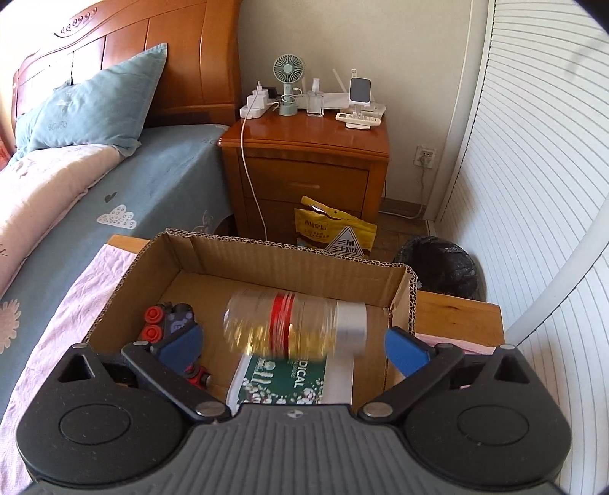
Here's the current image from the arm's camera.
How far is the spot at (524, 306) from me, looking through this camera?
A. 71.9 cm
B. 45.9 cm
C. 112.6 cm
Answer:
B.
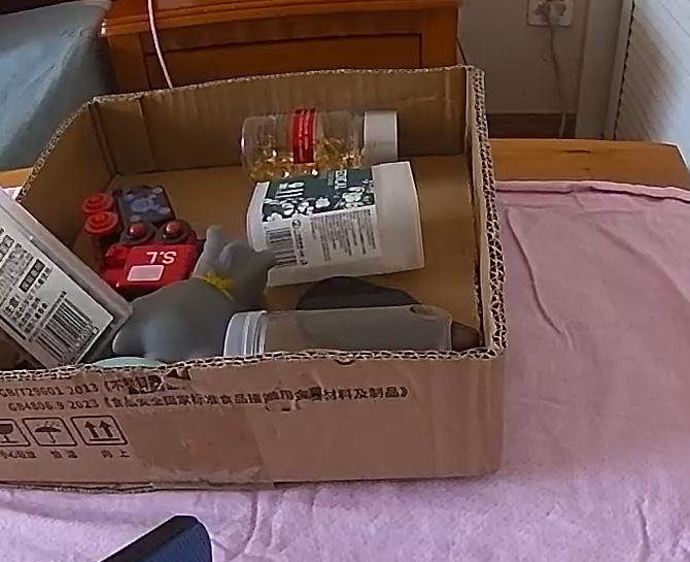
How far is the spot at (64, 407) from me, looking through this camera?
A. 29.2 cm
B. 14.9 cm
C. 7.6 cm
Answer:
A.
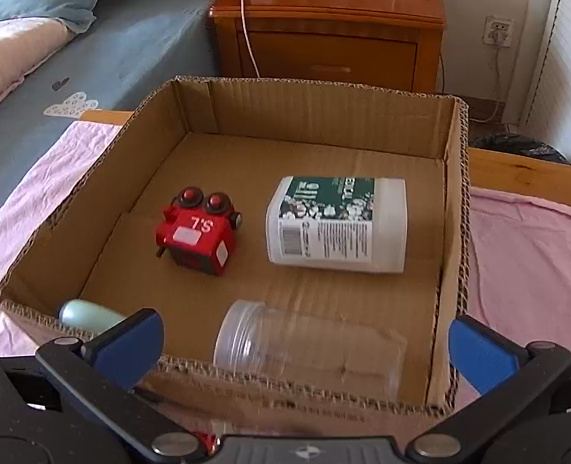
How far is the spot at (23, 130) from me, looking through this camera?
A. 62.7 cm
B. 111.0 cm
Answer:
A.
